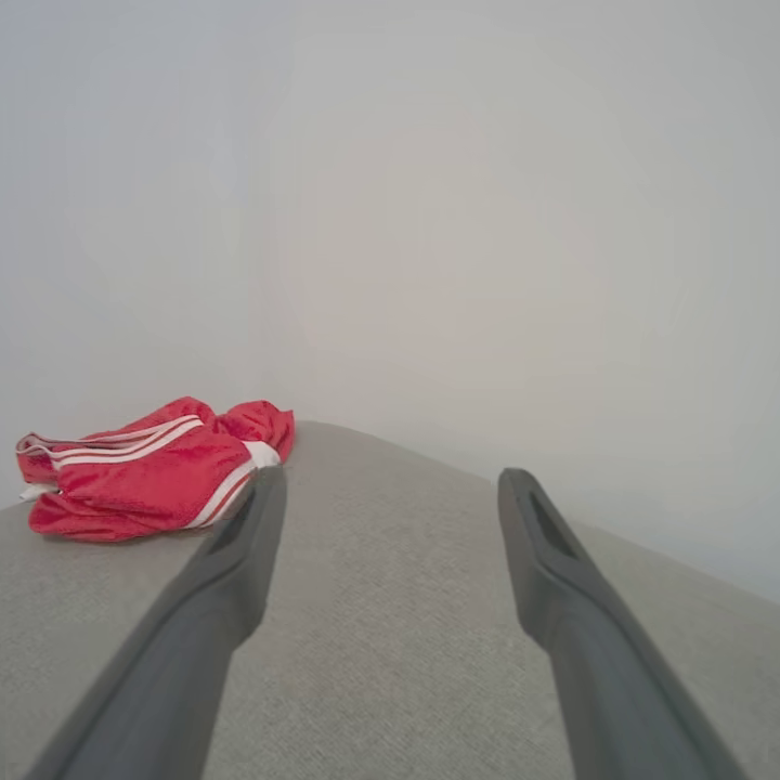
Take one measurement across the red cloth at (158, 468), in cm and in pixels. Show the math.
Real size: about 21.1 cm
Edges: (50, 489), (293, 442)
Size in pixels = sqrt((293 - 50)^2 + (489 - 442)^2) = 248 px
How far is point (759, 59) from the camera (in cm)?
41.8
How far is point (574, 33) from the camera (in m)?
0.49
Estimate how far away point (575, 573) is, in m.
0.08
